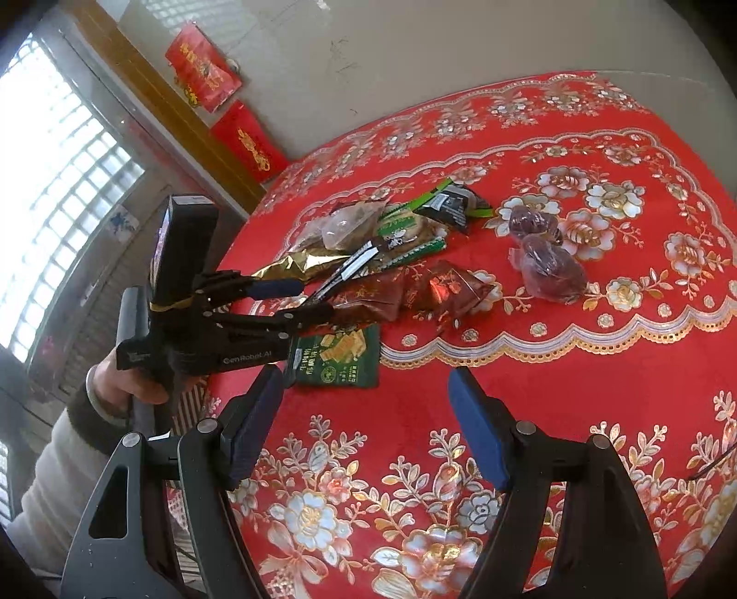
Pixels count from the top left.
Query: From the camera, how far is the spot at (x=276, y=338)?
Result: 17.9 cm
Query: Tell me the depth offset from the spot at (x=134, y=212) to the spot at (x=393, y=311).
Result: -30.3 cm
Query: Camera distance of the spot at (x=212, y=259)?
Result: 74.6 cm
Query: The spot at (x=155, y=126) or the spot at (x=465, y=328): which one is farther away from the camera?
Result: the spot at (x=155, y=126)
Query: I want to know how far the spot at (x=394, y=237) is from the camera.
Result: 25.4 cm
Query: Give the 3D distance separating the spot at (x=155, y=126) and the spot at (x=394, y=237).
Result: 82.4 cm
